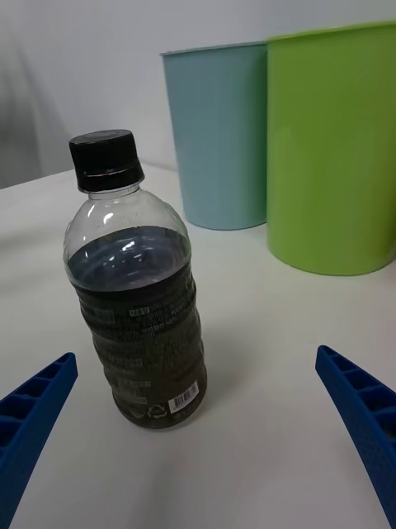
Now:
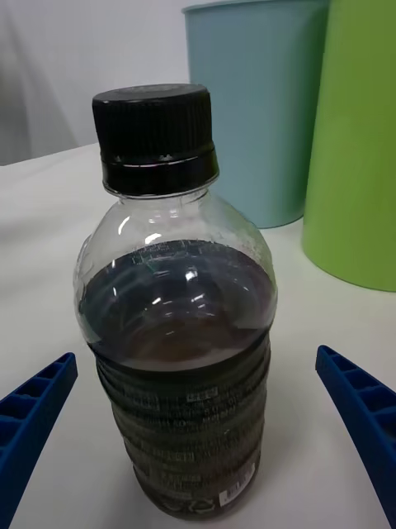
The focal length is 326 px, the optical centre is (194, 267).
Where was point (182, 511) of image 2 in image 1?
[144, 417]
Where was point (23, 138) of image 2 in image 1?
[33, 158]
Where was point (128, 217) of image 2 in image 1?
[93, 206]
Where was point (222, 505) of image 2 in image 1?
[172, 412]
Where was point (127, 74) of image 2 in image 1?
[124, 100]
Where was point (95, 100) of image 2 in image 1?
[70, 142]
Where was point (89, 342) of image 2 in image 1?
[72, 282]
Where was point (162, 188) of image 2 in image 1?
[109, 186]
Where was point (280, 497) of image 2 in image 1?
[219, 415]
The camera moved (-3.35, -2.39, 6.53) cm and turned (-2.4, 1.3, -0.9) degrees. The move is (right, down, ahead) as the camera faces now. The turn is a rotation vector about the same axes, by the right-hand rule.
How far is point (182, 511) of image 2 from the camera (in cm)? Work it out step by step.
Same point in image 1: (144, 417)
Lens distortion: too large to triangulate
Estimated depth ~ 14.8 cm
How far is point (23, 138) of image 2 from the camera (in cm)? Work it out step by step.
Same point in image 1: (33, 158)
Lens distortion: small
Corrected for the turn = (33, 158) rotated by (2.4, -1.3, 0.9) degrees = (23, 139)
Parallax in y = 139 - 138 = 1 px, too small to triangulate
Estimated depth ~ 119.5 cm
